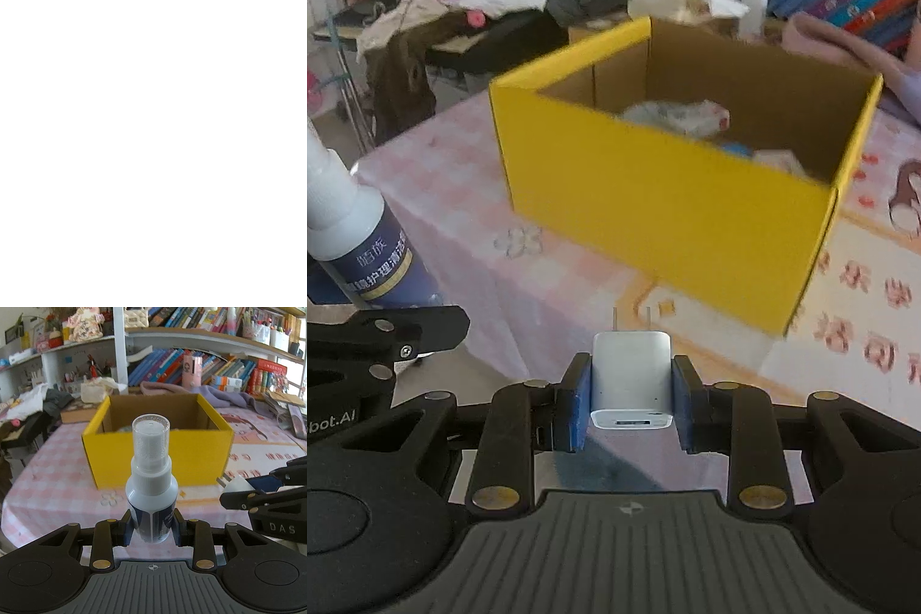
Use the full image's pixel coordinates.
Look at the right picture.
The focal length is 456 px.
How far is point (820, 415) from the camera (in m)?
0.079
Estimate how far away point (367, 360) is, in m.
0.107
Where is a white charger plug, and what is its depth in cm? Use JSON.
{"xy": [631, 380], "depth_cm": 13.1}
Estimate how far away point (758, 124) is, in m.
0.417
